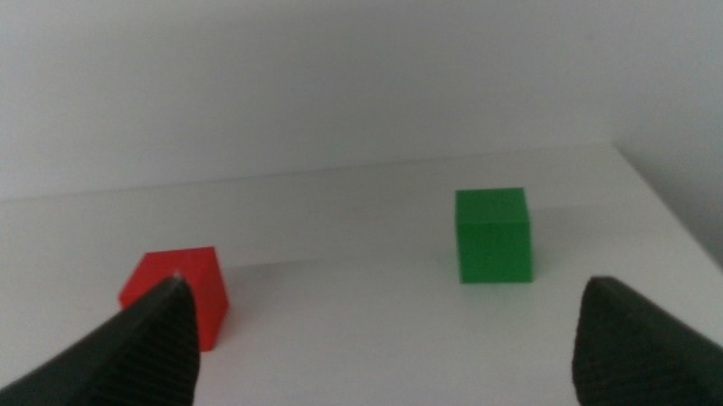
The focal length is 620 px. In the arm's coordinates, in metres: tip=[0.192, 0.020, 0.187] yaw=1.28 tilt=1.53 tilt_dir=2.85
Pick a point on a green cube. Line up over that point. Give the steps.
Green cube: pixel (492, 236)
Going straight down, the gripper lands: below the picture
Error right in the picture ≈ 0.074 m
Error up in the picture ≈ 0.275 m
Picture right, in the arm's axes = (cos(yaw), sin(yaw)) = (cos(1.28), sin(1.28)) = (0.287, 0.958)
Picture up, in the arm's axes = (-sin(yaw), cos(yaw)) = (-0.958, 0.287)
Move = error right × picture right + error up × picture up = 0.074 × (0.287, 0.958) + 0.275 × (-0.958, 0.287) = (-0.242, 0.150) m
New position = tip + move = (0.192, 0.020) + (-0.242, 0.150) = (-0.050, 0.170) m
Length of the move = √((-0.242)² + 0.150²) = 0.285 m
Lined up already (within 0.02 m)? 0.285 ≥ 0.02, so no
